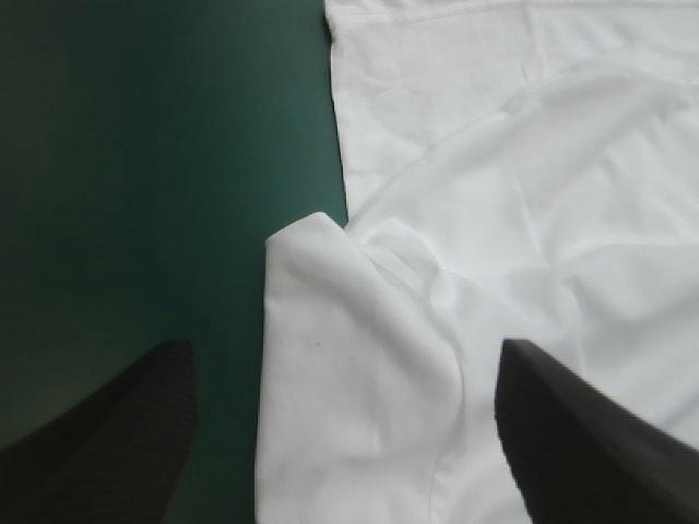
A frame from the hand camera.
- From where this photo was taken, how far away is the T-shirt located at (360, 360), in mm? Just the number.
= 285
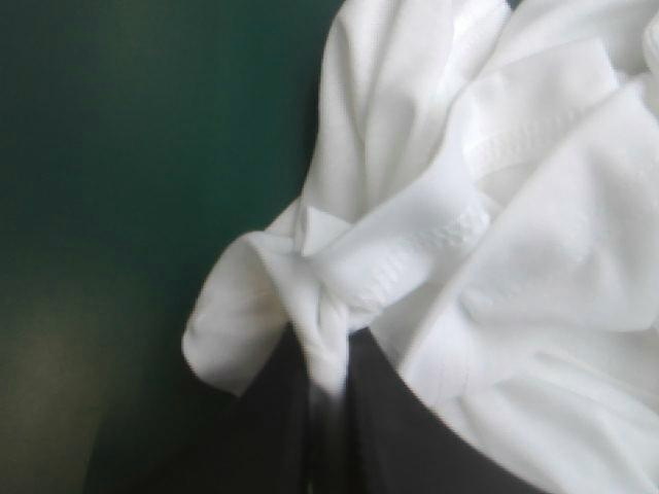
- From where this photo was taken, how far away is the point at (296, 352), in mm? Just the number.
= 98
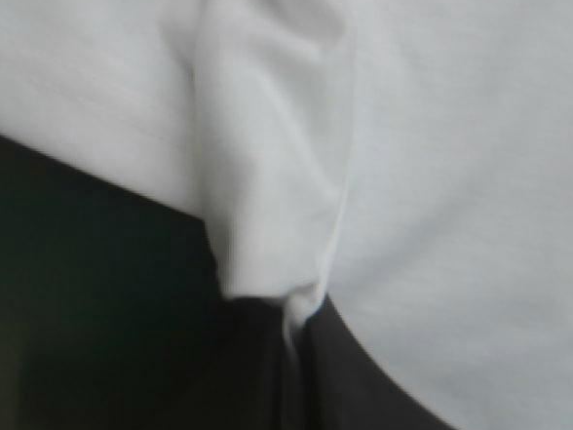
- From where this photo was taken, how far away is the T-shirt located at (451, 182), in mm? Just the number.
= 134
